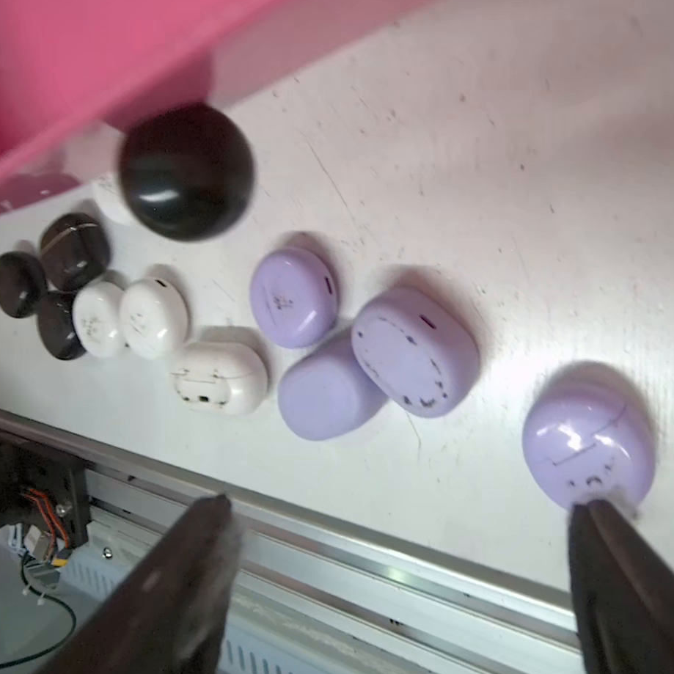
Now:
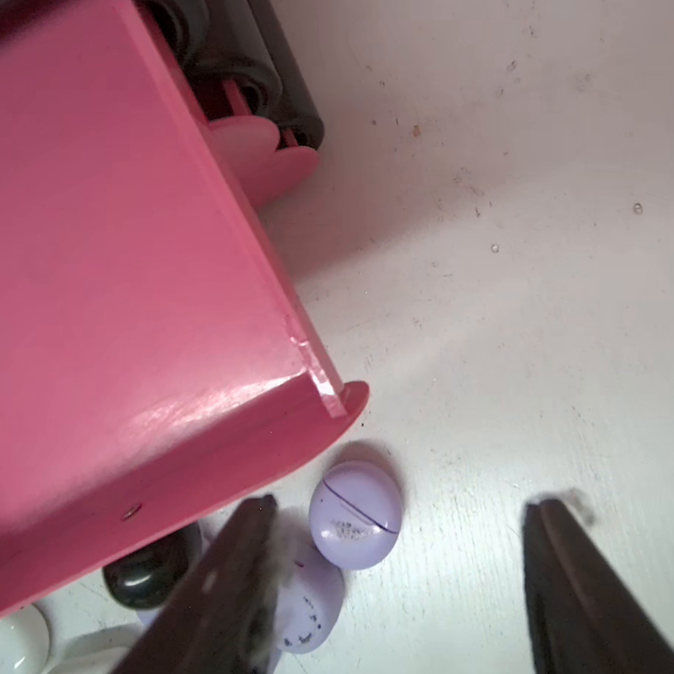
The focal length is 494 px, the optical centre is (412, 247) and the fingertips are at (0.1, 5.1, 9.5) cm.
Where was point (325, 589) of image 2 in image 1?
[455, 362]
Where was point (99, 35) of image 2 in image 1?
out of view
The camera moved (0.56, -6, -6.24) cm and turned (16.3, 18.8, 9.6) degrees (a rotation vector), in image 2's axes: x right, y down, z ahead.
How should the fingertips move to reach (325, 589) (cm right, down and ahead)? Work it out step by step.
Same point in image 1: (455, 362)
Lens distortion: small, but non-square pixels can throw off triangulation
Depth by eye ≈ 25.9 cm
Right of the camera ≈ -4.5 cm
Down from the camera ≈ 16.7 cm
Offset = (right, down, depth) - fingertips = (-4.5, 16.7, 25.9) - (0.1, 5.1, 9.5) = (-4.6, 11.6, 16.4) cm
Would the fingertips close on that exact spot? no
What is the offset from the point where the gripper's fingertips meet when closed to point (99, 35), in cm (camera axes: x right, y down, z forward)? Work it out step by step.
Same point in image 1: out of view, so can't triangulate
Depth by eye ≈ 13.3 cm
Right of the camera ≈ -8.4 cm
Down from the camera ≈ -5.3 cm
Offset = (right, down, depth) - fingertips = (-8.4, -5.3, 13.3) - (0.1, 5.1, 9.5) = (-8.5, -10.4, 3.8) cm
Would the fingertips close on that exact spot? no
